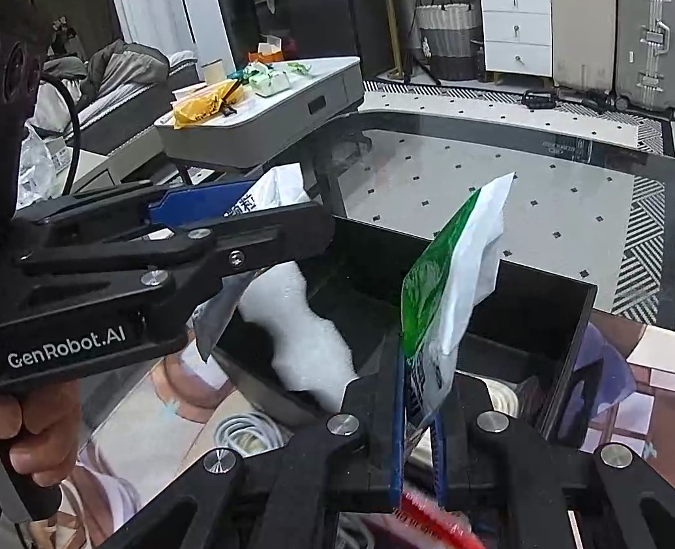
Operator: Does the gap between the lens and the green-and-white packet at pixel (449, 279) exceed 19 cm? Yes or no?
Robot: no
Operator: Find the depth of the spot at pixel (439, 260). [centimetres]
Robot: 9.0
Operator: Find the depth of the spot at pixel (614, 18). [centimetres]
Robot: 111.2
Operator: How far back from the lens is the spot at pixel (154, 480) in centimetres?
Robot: 22.5
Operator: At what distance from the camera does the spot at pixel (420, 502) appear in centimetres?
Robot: 13.1
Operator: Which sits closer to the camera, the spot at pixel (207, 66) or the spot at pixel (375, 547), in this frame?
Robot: spot at pixel (375, 547)
